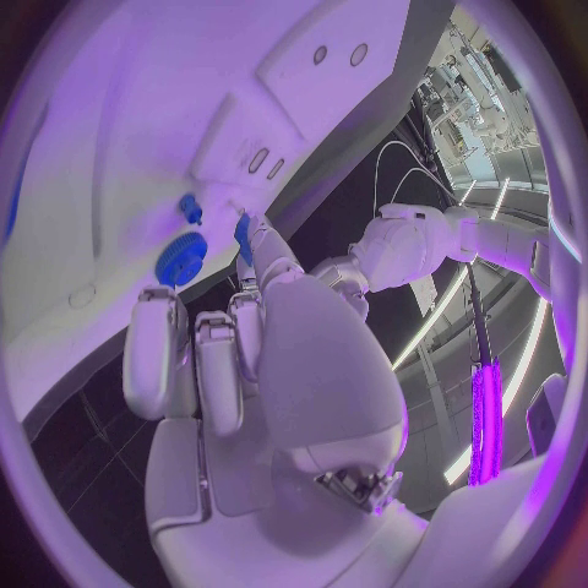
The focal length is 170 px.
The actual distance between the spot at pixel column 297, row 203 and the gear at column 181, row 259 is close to 298 millimetres.
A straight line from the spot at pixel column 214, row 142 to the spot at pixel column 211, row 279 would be 264 millimetres long.
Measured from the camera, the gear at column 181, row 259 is 137 millimetres away.
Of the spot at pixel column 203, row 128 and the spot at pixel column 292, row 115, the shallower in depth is the spot at pixel column 203, row 128.
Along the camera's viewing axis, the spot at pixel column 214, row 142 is 82 millimetres out.
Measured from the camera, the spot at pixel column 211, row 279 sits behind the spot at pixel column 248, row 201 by 127 millimetres.
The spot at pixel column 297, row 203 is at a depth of 368 millimetres.
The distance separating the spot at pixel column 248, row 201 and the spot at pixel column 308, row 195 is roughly 236 millimetres.
